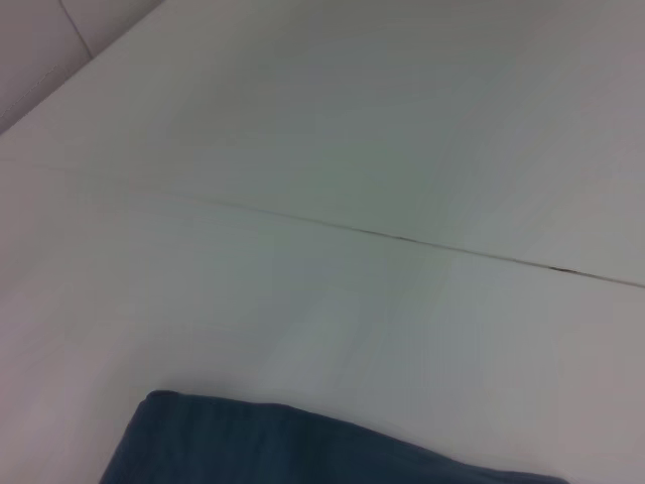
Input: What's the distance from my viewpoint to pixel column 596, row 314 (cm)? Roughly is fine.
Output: About 36 centimetres from the camera.
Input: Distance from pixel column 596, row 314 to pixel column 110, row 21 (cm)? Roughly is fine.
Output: Close to 79 centimetres.
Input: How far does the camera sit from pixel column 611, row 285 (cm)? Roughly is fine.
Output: Depth: 37 centimetres.
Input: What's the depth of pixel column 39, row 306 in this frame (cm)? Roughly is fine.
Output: The depth is 52 centimetres.
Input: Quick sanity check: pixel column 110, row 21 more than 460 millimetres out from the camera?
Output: Yes
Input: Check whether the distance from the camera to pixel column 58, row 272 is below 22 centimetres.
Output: No
